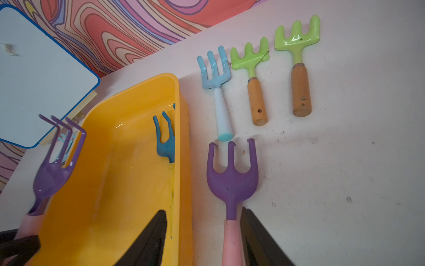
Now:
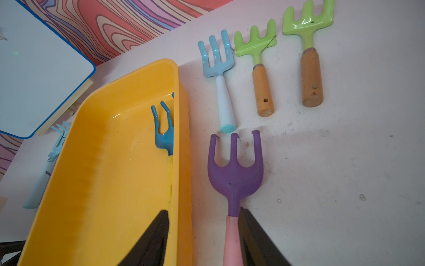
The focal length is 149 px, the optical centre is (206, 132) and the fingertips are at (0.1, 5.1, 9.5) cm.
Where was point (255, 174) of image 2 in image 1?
[251, 179]
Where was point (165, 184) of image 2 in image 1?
[167, 191]
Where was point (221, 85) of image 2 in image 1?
[218, 97]
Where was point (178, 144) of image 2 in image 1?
[179, 152]
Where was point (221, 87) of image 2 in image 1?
[218, 99]
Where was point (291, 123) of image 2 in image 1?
[283, 132]
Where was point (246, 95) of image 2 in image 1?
[242, 105]
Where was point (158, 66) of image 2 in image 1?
[160, 80]
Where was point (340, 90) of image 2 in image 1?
[327, 101]
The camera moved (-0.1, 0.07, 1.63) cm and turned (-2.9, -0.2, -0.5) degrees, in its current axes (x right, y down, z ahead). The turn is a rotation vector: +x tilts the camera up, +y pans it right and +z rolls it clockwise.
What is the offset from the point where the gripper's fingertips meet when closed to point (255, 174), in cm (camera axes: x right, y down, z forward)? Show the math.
Same point in image 1: (251, 179)
Lens distortion: small
Corrected for the turn = (251, 179) rotated by (2.9, 0.2, 0.5) degrees = (251, 171)
Disparity in x = 251 − 255 = -4 px, too small to triangulate
Depth ≈ 18.1 cm
Right of the camera ≈ 5.9 cm
Down from the camera ≈ 4.7 cm
Offset = (right, down, depth) − fingertips = (5.9, 4.7, 18.1) − (0.1, 5.1, 9.5) = (5.8, -0.4, 8.6) cm
If I closed now, would that point be between the fingertips? no
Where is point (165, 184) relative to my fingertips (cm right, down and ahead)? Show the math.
Same point in image 1: (167, 191)
Lens distortion: small
Corrected for the turn = (167, 191) rotated by (2.9, 0.2, 0.5) degrees = (168, 182)
Disparity in x = 168 − 165 = 3 px, too small to triangulate
Depth ≈ 24.0 cm
Right of the camera ≈ -6.6 cm
Down from the camera ≈ 7.8 cm
Offset = (right, down, depth) − fingertips = (-6.6, 7.8, 24.0) − (0.1, 5.1, 9.5) = (-6.7, 2.7, 14.5) cm
If I closed now, would that point be between the fingertips? no
